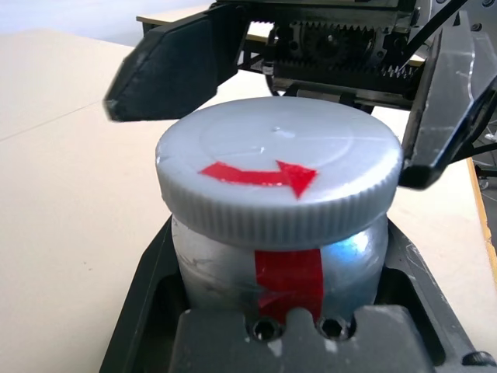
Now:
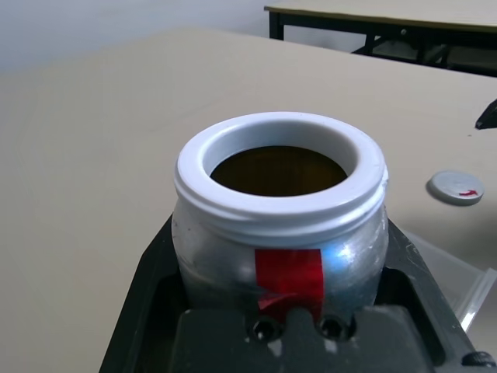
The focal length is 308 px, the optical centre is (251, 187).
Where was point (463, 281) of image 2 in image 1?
hidden
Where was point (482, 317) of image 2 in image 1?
hidden
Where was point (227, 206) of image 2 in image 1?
moved
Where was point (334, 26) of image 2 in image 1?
hidden
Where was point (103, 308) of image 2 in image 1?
out of view
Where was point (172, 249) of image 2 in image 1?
on the gripper
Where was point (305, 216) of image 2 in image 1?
moved
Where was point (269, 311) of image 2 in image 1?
on the gripper
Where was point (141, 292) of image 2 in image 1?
on the gripper
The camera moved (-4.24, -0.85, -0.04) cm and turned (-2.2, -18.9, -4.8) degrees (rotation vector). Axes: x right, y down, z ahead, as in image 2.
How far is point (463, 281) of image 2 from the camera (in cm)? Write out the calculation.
In image 1: hidden, so can't triangulate
Depth by eye ~ 25.1 cm
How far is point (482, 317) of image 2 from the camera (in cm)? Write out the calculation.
In image 1: hidden, so can't triangulate
Depth by eye ~ 22.7 cm
